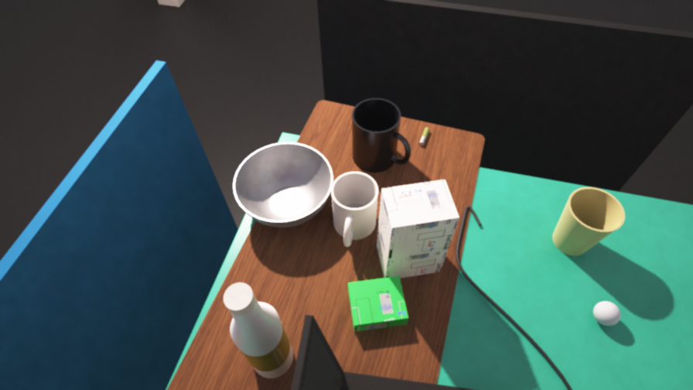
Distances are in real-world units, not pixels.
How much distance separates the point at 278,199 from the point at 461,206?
331mm

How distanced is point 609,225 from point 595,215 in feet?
0.11

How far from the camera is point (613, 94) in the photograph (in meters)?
1.00

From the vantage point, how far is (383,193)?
1.962 ft

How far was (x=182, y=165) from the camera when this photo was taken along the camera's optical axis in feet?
3.15

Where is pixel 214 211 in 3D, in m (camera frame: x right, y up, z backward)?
(-0.353, -0.045, -1.161)

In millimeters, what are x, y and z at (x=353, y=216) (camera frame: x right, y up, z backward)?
(12, -34, -685)

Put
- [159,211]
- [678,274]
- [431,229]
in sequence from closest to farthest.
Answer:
[431,229]
[678,274]
[159,211]

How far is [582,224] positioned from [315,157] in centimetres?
44.4

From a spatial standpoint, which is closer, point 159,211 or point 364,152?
point 364,152

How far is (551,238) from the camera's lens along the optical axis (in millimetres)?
744

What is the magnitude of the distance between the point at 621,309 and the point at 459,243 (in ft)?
0.86

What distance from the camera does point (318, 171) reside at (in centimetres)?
79.0

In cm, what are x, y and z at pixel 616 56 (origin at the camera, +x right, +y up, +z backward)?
(57.7, 29.4, -92.5)

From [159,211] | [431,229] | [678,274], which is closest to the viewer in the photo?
[431,229]

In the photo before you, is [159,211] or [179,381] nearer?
[179,381]

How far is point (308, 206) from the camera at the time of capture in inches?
30.73

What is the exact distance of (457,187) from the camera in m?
0.81

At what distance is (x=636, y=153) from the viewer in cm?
112.0

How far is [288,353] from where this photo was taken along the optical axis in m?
0.60

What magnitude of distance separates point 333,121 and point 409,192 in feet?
1.19

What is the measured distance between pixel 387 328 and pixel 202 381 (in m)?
0.28

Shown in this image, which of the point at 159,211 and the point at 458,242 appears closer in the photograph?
the point at 458,242
